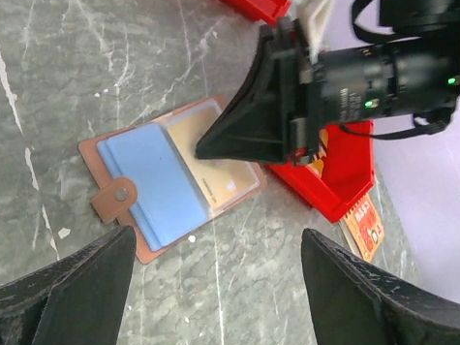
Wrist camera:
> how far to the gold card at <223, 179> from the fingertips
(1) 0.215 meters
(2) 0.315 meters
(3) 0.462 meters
1
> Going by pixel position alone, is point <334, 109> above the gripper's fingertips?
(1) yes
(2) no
1
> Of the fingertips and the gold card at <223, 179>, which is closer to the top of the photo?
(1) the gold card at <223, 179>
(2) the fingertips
1
